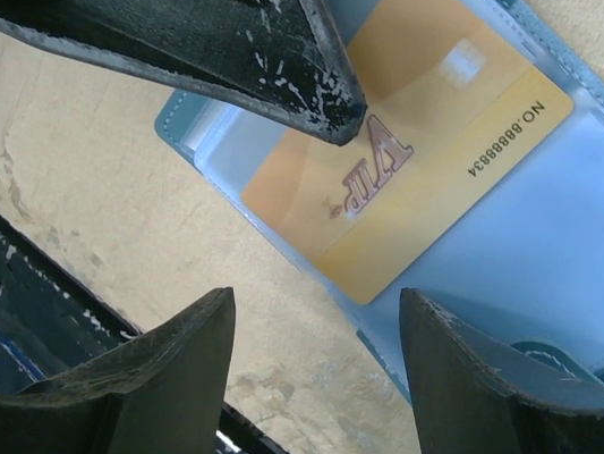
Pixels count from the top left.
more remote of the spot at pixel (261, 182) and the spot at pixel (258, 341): the spot at pixel (258, 341)
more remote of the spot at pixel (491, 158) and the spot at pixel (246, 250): the spot at pixel (246, 250)
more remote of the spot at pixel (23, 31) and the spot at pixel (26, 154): the spot at pixel (26, 154)
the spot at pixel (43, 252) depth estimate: 28 centimetres
